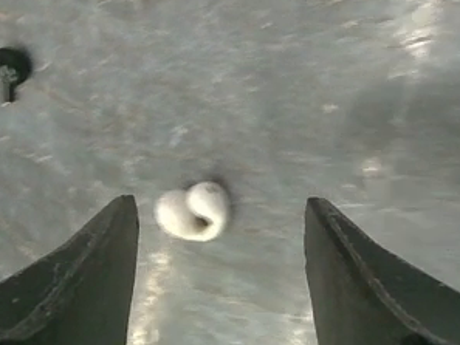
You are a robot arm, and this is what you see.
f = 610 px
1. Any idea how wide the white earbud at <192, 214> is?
~2.9cm.
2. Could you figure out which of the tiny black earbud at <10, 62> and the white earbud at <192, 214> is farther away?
The tiny black earbud.
